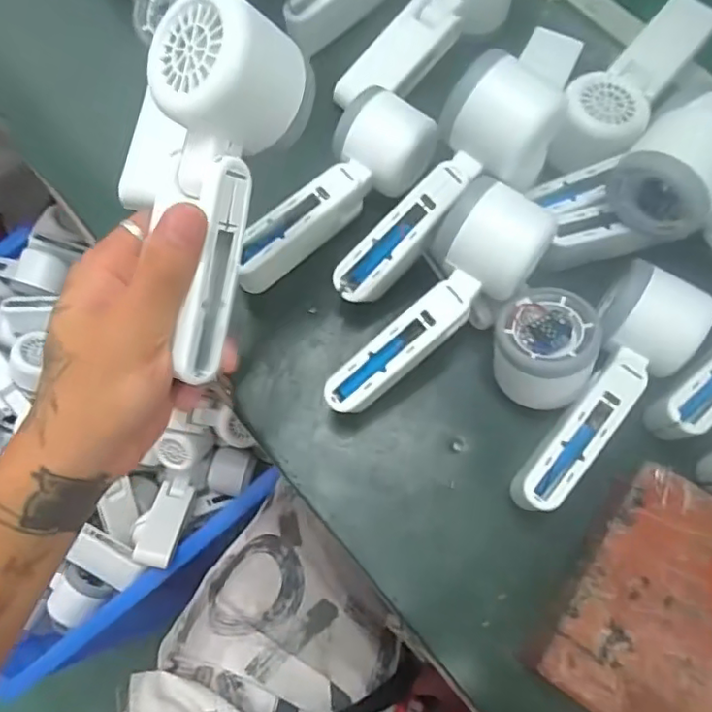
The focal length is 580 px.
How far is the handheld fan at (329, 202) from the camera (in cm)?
38.9
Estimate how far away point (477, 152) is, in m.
0.337
